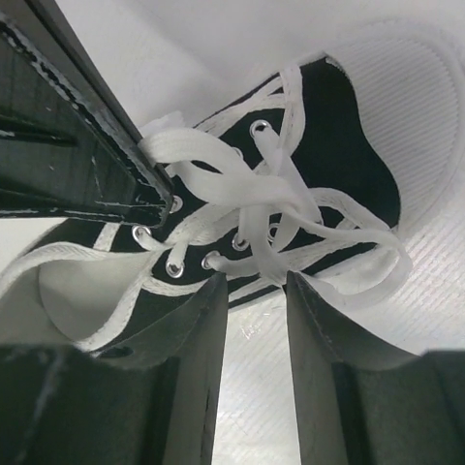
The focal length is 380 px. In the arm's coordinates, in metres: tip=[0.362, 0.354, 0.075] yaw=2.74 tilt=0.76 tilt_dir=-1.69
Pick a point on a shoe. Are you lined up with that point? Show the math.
Shoe: pixel (285, 188)
Spot straight below the gripper: (260, 278)
Offset right in the picture ≈ 0.014 m
Offset up in the picture ≈ 0.037 m
Picture right, in the arm's axes = (cos(yaw), sin(yaw)) = (cos(2.74), sin(2.74)) = (-0.920, 0.391)
Picture up, in the arm's axes = (-sin(yaw), cos(yaw)) = (-0.391, -0.920)
Move = offset right × picture right + offset up × picture up = 0.014 × (-0.920, 0.391) + 0.037 × (-0.391, -0.920) = (-0.027, -0.029) m
New position = tip + move = (0.362, 0.354) + (-0.027, -0.029) = (0.335, 0.325) m
Length of the move = √((-0.027)² + (-0.029)²) = 0.040 m
Lined up (within 0.02 m)? 0.040 ≥ 0.02, so no
